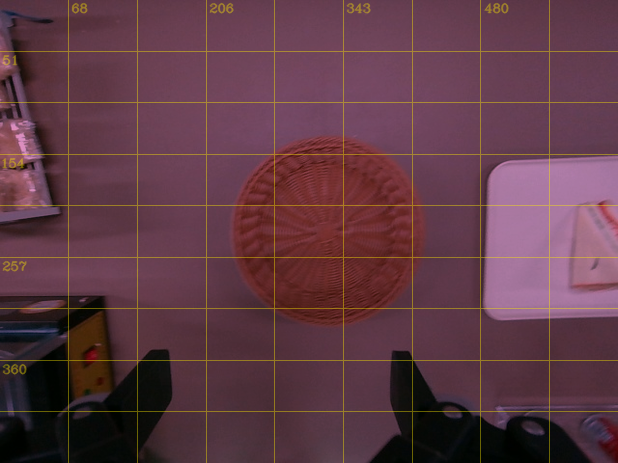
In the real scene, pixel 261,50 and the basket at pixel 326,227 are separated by 11.7 in, point to point.
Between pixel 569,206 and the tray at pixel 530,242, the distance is 3.3 in.
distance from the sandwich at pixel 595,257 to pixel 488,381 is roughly 10.8 in
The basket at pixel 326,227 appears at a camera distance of 24.1 in.
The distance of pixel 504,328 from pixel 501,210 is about 8.1 in.
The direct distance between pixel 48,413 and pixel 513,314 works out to 28.8 in.
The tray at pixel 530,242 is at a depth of 24.1 in.
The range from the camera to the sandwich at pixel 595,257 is 24.2 in.
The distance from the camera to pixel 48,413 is 20.7 in.
